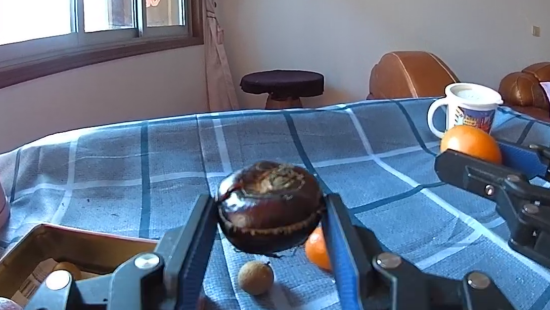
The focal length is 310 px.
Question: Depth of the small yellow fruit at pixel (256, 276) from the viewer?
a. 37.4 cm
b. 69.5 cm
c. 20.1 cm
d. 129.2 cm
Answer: c

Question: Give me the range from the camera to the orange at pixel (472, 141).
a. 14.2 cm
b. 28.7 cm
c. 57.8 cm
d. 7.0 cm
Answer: a

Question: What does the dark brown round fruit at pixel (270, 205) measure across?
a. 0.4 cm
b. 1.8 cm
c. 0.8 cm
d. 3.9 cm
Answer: d

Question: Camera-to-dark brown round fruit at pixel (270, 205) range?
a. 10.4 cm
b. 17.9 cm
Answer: a

